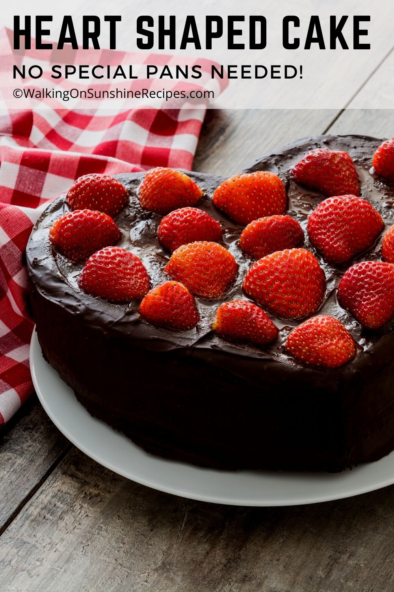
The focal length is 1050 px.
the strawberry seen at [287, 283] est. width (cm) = 3
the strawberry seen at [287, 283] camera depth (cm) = 49
